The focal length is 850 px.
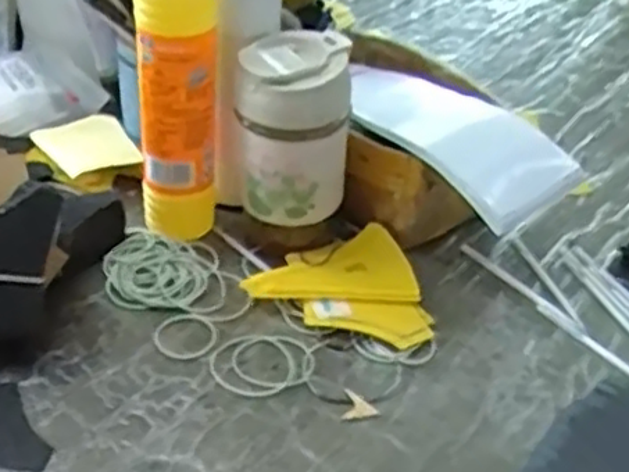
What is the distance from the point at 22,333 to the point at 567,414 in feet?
1.118

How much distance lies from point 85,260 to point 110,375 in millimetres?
110

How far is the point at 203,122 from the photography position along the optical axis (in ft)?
1.949

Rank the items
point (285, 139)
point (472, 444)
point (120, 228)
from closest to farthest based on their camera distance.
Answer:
point (472, 444), point (285, 139), point (120, 228)

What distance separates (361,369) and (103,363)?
0.560ft

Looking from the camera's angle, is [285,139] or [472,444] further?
[285,139]

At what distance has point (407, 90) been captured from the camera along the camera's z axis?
28.49 inches

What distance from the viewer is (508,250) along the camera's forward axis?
2.212 feet

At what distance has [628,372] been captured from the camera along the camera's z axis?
568mm

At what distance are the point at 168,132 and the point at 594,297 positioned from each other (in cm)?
33.3

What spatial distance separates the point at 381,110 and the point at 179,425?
1.107ft

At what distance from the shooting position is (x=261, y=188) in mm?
607

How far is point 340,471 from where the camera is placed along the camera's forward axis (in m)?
0.497

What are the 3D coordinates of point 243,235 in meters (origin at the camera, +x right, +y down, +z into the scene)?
(-0.057, -0.001, 0.675)

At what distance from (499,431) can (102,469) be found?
0.242 metres

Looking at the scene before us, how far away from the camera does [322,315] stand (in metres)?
0.593

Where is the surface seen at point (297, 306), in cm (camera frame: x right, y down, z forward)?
(-1.2, 4.9, 59.8)

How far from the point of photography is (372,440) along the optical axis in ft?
1.697

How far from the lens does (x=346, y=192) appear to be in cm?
66.3

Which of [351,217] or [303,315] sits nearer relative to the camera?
[303,315]

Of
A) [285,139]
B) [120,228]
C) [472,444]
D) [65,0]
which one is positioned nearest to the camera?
[472,444]

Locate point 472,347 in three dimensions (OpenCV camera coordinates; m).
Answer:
(0.108, 0.076, 0.581)
